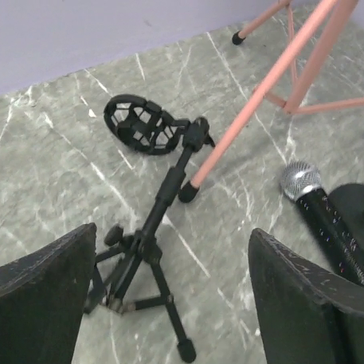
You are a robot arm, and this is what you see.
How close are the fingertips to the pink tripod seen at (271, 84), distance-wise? 26.6 centimetres.
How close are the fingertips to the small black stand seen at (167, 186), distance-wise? 20.1 centimetres.
